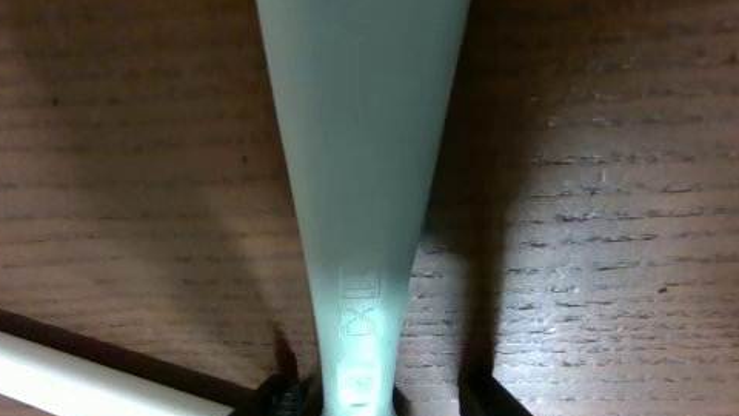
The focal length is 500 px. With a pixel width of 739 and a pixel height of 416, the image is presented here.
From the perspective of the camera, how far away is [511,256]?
2.93 inches

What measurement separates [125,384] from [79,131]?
5.1 centimetres

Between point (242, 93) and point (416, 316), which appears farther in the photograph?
point (416, 316)

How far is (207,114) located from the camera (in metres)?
0.063

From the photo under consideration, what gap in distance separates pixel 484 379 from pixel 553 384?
0.053ft

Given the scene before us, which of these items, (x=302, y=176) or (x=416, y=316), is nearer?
(x=302, y=176)

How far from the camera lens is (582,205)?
0.068m

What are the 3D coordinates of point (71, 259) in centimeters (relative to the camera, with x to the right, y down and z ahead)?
(-4.7, 0.8, 7.8)

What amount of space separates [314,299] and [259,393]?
1.9 centimetres

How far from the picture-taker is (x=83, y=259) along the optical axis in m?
0.078

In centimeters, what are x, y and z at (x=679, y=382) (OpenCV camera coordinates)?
(5.7, 3.2, 9.0)

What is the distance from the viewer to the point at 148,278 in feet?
0.263

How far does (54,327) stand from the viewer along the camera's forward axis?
8.8 cm

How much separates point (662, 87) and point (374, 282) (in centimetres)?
4.3

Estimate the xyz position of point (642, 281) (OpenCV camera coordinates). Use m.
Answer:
(0.042, 0.011, 0.076)

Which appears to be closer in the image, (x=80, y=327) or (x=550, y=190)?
(x=550, y=190)

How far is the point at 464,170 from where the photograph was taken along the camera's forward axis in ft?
0.218

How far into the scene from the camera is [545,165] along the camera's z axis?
6.5 cm

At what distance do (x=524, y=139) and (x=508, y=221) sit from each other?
0.013 meters

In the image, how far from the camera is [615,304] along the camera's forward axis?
0.260 ft

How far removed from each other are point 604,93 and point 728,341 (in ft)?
0.180
